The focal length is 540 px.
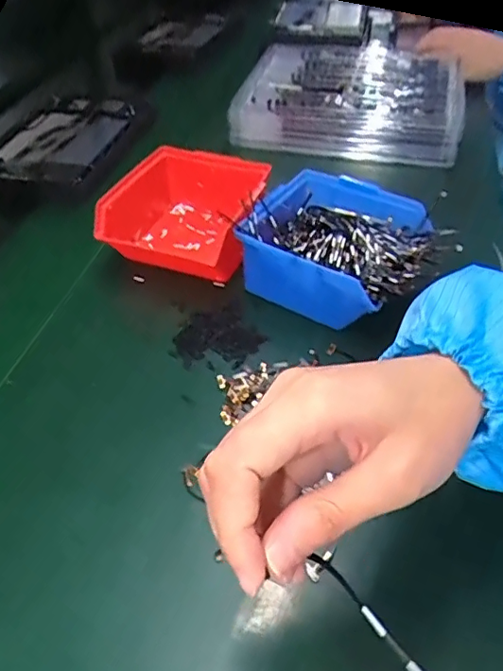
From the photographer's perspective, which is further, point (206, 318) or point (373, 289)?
point (206, 318)

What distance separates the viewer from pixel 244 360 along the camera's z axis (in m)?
0.424

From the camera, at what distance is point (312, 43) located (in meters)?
0.835

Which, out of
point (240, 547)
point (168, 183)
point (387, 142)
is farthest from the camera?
point (387, 142)

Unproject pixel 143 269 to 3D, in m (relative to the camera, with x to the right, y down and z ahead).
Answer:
(-0.102, -0.062, 0.507)

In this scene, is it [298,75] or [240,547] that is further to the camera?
[298,75]

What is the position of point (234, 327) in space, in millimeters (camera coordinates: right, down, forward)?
(-15, -7, 453)

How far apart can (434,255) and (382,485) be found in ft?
0.962

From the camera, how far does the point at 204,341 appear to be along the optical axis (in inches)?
17.31

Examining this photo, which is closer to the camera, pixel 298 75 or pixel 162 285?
pixel 162 285

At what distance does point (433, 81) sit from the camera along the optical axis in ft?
2.462

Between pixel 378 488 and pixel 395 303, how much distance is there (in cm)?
23.6

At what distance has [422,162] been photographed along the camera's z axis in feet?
2.162

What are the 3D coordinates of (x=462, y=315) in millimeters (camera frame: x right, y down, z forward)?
(90, -9, 232)

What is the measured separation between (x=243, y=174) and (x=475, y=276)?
0.330 meters

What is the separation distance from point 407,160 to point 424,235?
0.829 ft

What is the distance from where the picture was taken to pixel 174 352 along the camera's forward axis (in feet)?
1.440

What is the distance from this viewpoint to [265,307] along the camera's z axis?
47.2 cm

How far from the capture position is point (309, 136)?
66.8 cm

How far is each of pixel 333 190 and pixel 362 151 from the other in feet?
0.693

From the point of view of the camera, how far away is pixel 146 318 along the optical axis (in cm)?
47.8

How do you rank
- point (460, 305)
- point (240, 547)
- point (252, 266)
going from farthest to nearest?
1. point (252, 266)
2. point (460, 305)
3. point (240, 547)

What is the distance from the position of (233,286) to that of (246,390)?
130 millimetres
